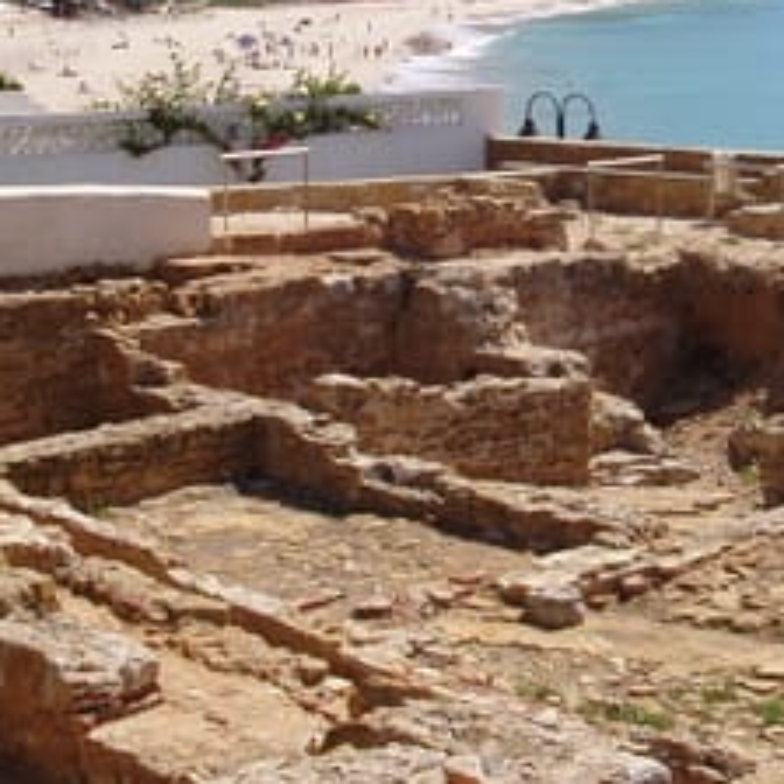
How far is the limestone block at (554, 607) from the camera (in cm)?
1240.6
